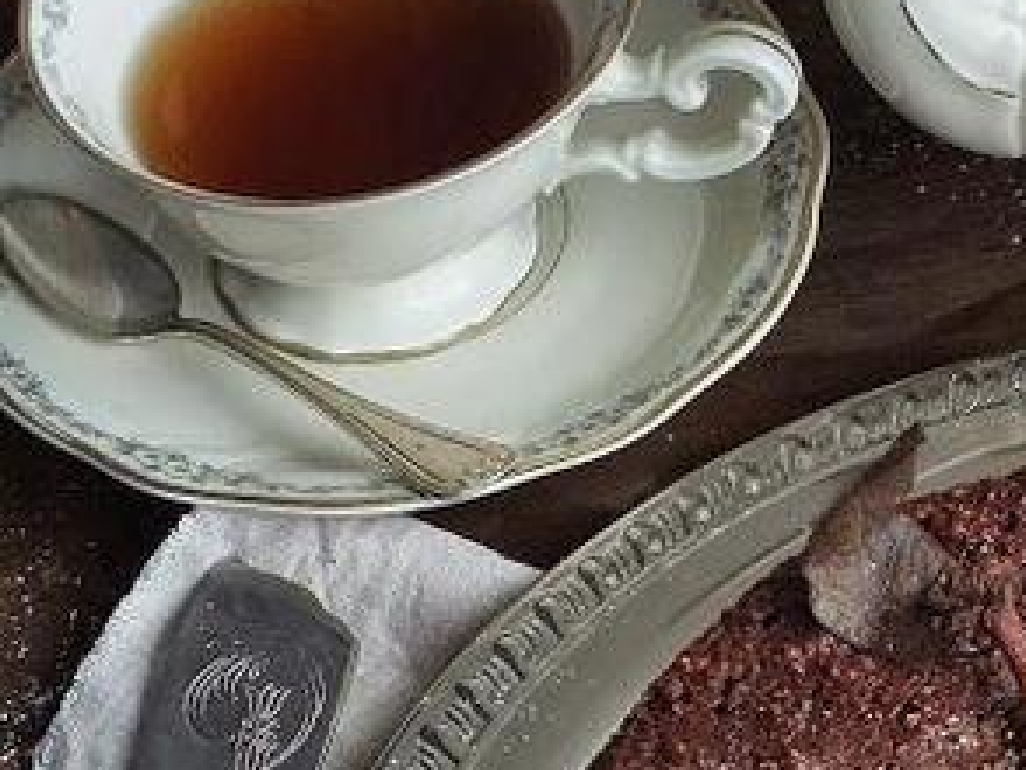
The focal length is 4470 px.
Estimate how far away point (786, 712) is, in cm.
66.9
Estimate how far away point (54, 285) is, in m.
0.731
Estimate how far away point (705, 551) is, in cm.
70.0
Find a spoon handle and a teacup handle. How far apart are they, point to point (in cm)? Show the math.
Spoon handle: at (369, 421), depth ~ 71.0 cm
Teacup handle: at (691, 106), depth ~ 72.7 cm
Gap across the image ~ 7.3 cm
Depth gap = 72.7 - 71.0 = 1.7 cm
Straight-line distance = sqrt(gap across the image**2 + depth gap**2) = sqrt(7.3**2 + 1.7**2) = 7.5 cm
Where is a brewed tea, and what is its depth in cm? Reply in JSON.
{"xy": [348, 68], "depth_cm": 73.6}
